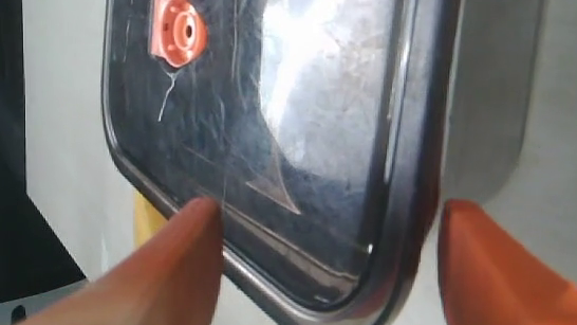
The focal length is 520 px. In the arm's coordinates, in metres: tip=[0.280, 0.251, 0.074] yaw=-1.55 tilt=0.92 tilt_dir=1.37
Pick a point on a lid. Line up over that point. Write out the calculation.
Lid: pixel (289, 94)
Where the gripper would land: (391, 219)
Error right in the picture: about -0.040 m
Error up in the picture: about 0.026 m
Picture right, in the arm's axes = (cos(yaw), sin(yaw)) = (cos(-1.55), sin(-1.55)) = (0.021, -1.000)
Picture up, in the arm's axes = (-sin(yaw), cos(yaw)) = (1.000, 0.021)
Move = error right * picture right + error up * picture up = -0.040 * (0.021, -1.000) + 0.026 * (1.000, 0.021) = (0.025, 0.041) m
Goal = tip + move = (0.280, 0.251) + (0.025, 0.041) = (0.305, 0.292) m
Length of the move = sqrt(0.025^2 + 0.041^2) = 0.048 m
Lined up to begin with (within 0.02 m)? 0.048 >= 0.02, so no
